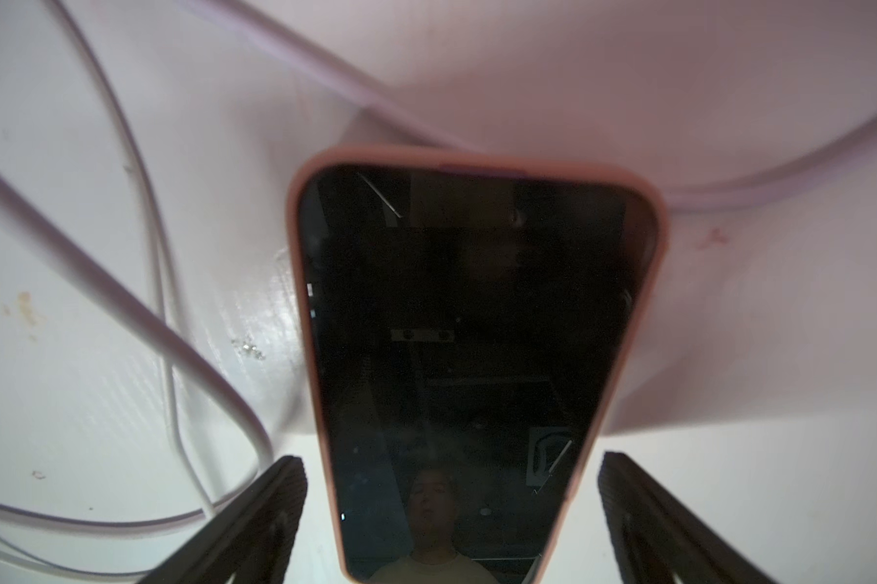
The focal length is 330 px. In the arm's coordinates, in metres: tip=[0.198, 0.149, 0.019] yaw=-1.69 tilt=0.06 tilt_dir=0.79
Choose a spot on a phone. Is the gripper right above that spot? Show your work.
Phone: at (475, 267)
Spot straight below the gripper: (451, 466)
Gap right in the image ≈ 0.005 m
Gap up in the image ≈ 0.058 m
Image right, in the arm's axes = (cos(yaw), sin(yaw)) = (cos(-1.69), sin(-1.69)) = (-0.119, -0.993)
Image up, in the arm's axes = (-sin(yaw), cos(yaw)) = (0.993, -0.119)
Move = gap right × image right + gap up × image up = 0.005 × (-0.119, -0.993) + 0.058 × (0.993, -0.119) = (0.057, -0.012) m
New position = tip + move = (0.198, 0.149) + (0.057, -0.012) = (0.255, 0.137) m
Length of the move = √(0.057² + (-0.012)²) = 0.058 m
Lined up (within 0.02 m)? 0.058 ≥ 0.02, so no
